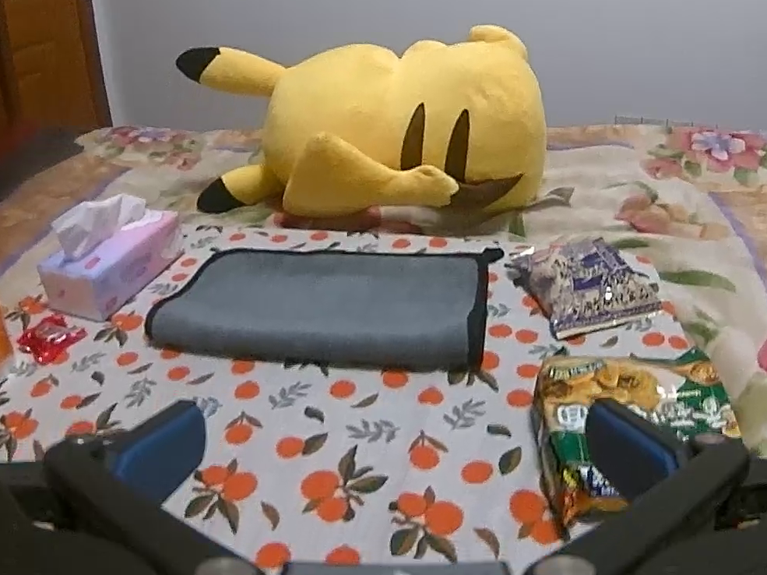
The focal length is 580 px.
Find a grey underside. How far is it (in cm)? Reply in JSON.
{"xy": [255, 304], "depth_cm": 53.0}
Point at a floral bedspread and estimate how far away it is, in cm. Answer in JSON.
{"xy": [761, 290], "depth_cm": 56.3}
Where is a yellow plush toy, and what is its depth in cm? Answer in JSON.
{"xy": [441, 125], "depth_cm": 70.2}
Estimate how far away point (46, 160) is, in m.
0.922
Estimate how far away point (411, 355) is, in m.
0.461
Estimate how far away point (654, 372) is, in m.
0.381
